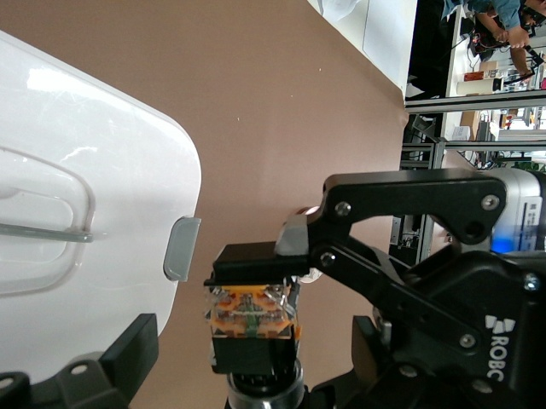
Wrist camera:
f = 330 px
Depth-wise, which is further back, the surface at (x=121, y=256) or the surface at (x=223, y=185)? the surface at (x=223, y=185)
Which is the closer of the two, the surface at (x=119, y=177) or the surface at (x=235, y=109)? the surface at (x=119, y=177)
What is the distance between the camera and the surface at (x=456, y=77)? 1.778 m
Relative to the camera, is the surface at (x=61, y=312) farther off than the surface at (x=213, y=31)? no
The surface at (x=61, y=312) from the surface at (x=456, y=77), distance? 2.065 m
